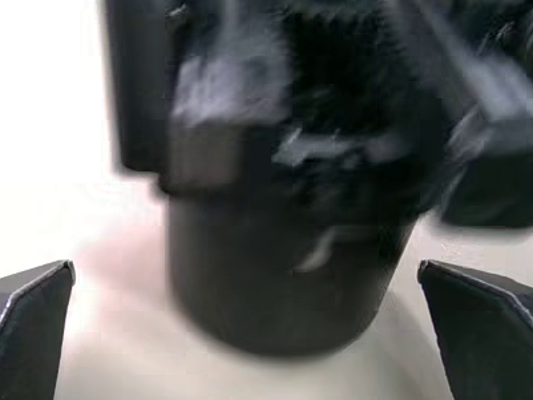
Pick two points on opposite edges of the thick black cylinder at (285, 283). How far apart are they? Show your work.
Actual size ≈ 4.1 cm
Opposite edges: (170, 271), (383, 294)
Size in the image = √((383 − 170)² + (294 − 271)²) = 214 px
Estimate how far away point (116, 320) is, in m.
0.11
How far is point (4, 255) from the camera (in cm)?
11.8
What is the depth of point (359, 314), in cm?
10.0
